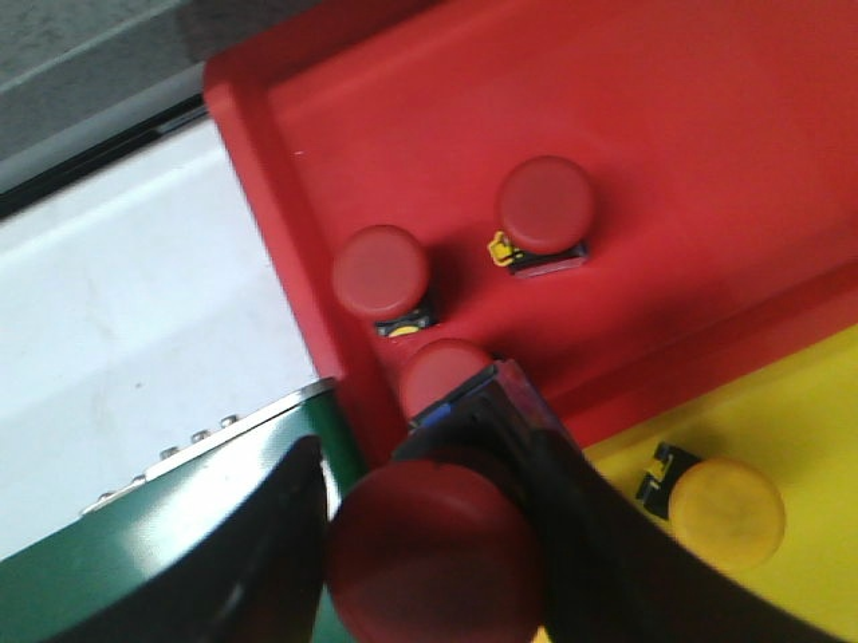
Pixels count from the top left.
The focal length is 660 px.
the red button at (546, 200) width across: 4 centimeters.
